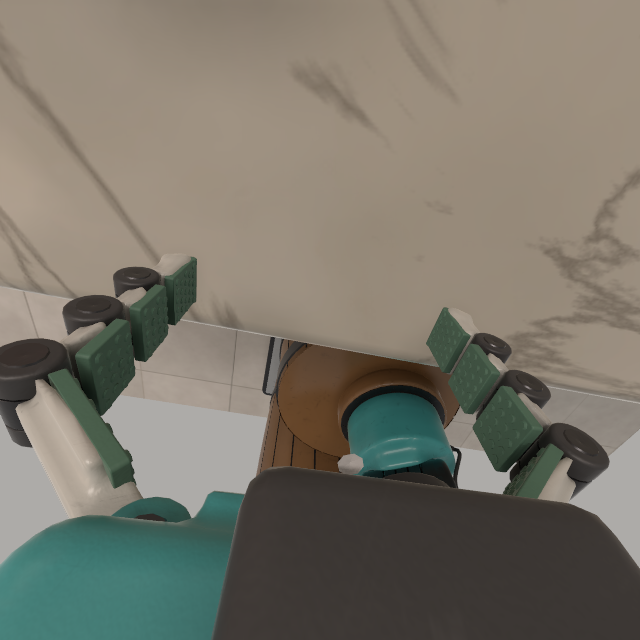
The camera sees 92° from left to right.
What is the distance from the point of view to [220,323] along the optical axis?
22.8cm

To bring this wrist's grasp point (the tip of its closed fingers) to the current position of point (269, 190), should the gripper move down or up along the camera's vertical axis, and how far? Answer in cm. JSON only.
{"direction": "up", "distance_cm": 6.6}

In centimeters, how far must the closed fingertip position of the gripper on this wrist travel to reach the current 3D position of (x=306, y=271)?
6.0

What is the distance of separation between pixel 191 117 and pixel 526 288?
22.7cm

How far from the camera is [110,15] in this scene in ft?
0.458

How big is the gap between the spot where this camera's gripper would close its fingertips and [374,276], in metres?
0.069

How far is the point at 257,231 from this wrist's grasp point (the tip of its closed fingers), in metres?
0.073

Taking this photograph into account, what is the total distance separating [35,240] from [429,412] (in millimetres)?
517

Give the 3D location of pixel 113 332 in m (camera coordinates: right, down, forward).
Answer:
(-0.057, 0.003, 0.085)

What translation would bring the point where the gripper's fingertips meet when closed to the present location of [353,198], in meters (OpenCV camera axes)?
(0.019, -0.062, 0.030)

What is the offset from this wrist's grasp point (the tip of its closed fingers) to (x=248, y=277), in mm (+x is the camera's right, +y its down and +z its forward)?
(-48, -20, 57)

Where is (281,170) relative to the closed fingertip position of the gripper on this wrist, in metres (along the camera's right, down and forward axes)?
(-0.022, -0.075, 0.023)

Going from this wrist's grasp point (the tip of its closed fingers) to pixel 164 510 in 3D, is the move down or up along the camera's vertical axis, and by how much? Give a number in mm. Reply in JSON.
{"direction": "down", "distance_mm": 39}

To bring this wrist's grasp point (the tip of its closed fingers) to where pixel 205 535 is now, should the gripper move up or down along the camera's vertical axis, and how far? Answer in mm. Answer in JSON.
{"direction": "down", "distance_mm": 35}

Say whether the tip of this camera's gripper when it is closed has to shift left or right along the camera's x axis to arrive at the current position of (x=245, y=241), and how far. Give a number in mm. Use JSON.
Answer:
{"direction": "left", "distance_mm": 47}

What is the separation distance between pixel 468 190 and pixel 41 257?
10.55 inches

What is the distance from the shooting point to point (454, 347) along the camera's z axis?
0.135 metres

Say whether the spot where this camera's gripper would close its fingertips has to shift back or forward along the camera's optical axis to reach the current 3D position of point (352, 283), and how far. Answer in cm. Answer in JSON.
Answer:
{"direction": "forward", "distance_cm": 5.8}

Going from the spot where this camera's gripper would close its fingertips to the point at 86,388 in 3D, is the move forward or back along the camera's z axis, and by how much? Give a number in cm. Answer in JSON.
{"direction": "back", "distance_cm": 6.8}

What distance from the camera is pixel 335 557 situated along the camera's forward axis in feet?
0.064
